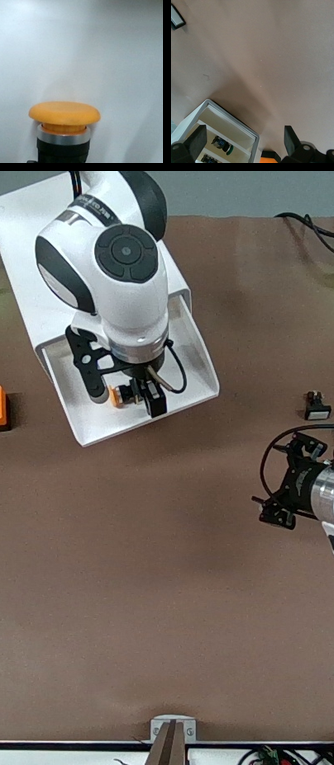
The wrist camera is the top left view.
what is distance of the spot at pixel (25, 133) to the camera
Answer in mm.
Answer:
Depth: 176 mm.
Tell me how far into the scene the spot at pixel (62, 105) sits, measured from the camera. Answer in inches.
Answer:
6.5 in from the camera.
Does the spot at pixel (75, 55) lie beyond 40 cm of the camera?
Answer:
no
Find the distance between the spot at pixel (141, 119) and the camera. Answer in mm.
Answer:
It's about 181 mm away.
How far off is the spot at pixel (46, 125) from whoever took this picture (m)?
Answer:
Somewhere near 0.157 m.
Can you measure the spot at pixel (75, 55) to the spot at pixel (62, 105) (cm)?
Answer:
Around 3.6 cm.
